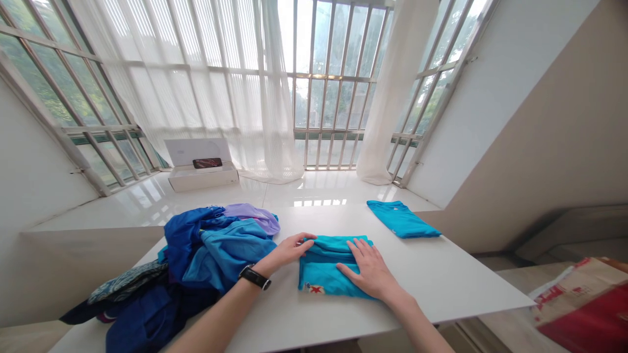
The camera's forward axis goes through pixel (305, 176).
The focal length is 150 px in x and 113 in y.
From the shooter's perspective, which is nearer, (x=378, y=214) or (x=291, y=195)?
(x=378, y=214)

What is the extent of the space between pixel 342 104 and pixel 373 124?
0.970 ft

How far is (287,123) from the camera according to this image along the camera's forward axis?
1.017m

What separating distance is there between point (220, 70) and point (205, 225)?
3.487 feet

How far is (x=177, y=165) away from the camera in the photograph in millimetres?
1003

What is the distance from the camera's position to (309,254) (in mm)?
404

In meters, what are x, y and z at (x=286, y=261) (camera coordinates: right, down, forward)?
(-0.042, 0.249, 0.336)

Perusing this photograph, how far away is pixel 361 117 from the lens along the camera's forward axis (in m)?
1.122

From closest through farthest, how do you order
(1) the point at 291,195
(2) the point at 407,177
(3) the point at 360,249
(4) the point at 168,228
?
(4) the point at 168,228, (3) the point at 360,249, (2) the point at 407,177, (1) the point at 291,195

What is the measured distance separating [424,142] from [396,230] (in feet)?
2.296

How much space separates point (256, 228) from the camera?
40.6 centimetres

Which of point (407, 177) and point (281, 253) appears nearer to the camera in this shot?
point (281, 253)

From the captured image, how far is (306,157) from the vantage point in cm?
123.3

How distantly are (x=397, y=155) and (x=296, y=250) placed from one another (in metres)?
1.079

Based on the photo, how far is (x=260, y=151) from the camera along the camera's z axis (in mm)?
1100

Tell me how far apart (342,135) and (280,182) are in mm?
664

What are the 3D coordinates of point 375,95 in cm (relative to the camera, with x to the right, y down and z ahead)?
(44.8, -68.0, 97.2)

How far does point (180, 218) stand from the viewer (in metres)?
0.352

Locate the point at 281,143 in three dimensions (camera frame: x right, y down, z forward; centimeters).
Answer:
(-17.3, -30.6, 109.9)

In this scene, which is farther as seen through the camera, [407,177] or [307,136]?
[307,136]

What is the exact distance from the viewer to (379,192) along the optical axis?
4.294 feet

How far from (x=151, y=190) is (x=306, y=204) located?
4.234 ft

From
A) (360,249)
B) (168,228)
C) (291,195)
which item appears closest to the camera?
(168,228)
